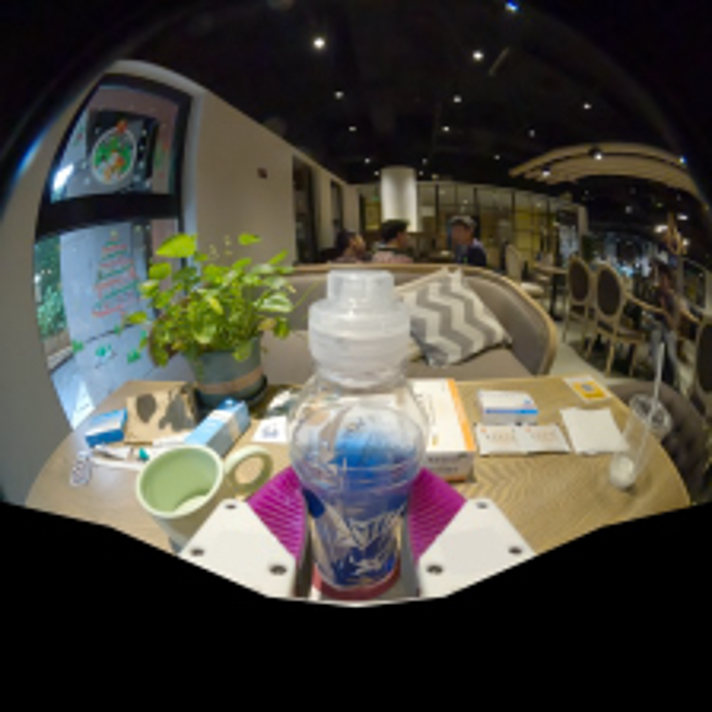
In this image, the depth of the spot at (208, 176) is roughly 148.9 centimeters.
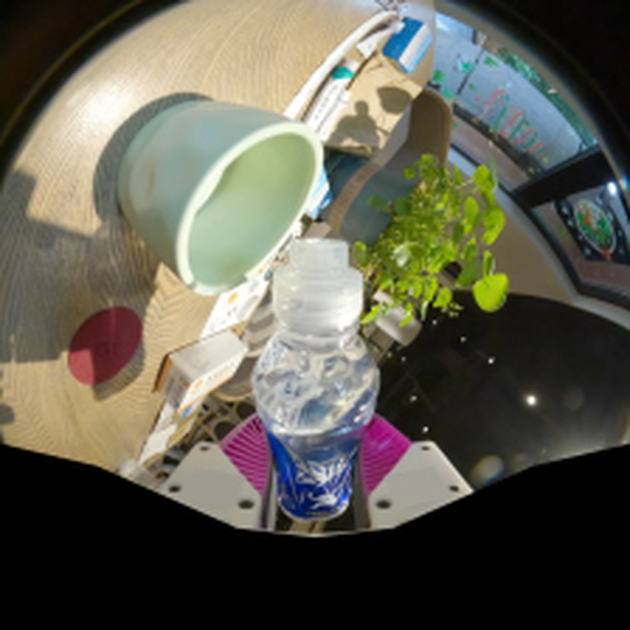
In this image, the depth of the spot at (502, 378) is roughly 238.0 centimeters.
